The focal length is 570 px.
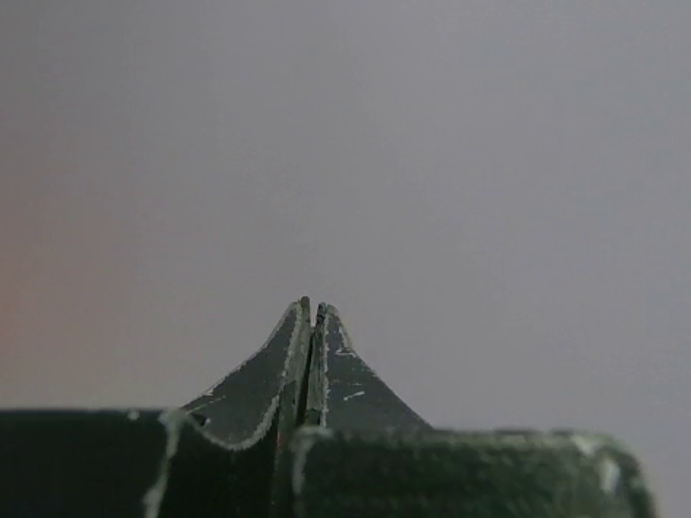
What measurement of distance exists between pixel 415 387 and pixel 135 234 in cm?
38.7

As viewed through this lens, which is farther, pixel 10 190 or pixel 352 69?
pixel 10 190

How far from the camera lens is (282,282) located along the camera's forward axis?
0.658 metres

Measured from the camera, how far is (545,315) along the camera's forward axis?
690 mm

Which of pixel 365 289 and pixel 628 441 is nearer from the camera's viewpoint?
pixel 365 289

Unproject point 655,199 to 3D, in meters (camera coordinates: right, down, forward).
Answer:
(0.339, -0.066, 0.623)

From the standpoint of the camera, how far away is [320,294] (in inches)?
26.22

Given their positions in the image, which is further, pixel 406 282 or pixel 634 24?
pixel 406 282

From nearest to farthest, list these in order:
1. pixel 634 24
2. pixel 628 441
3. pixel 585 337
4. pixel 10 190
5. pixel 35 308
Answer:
pixel 634 24, pixel 10 190, pixel 35 308, pixel 585 337, pixel 628 441

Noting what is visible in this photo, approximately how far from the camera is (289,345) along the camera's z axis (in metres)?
0.112

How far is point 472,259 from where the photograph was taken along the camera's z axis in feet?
2.133

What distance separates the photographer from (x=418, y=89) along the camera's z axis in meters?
0.562

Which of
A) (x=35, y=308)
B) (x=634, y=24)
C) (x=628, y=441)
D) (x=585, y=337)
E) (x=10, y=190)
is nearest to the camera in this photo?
(x=634, y=24)

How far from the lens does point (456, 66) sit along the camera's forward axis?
55.2 cm

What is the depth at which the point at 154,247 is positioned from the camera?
0.633m

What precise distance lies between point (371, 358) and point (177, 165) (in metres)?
0.323

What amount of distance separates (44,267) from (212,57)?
1.011ft

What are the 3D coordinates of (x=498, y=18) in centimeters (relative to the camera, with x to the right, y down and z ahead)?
(14.4, -22.7, 53.2)

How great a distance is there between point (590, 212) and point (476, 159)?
146 mm

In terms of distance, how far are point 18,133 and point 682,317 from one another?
2.561ft

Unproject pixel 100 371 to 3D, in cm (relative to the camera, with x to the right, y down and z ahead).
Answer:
(-30.2, 13.8, 70.1)

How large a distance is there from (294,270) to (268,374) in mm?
557

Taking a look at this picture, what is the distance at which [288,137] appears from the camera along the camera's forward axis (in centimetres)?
58.2
